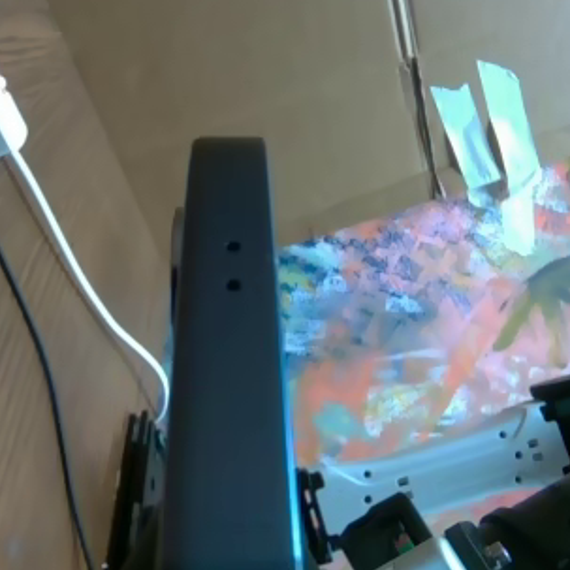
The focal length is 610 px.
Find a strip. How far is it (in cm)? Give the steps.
Position in the image: (452, 100)
Opposite edges: (450, 88), (484, 184)
Apparent span = √((484 − 450)² + (184 − 88)²) = 102 px
True span ≈ 16.0 cm
Distance = focal length × true span / apparent span = 610 × 16.0 / 102 = 95.7 cm
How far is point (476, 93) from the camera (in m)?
0.879
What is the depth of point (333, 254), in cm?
101.7
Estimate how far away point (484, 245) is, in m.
1.018
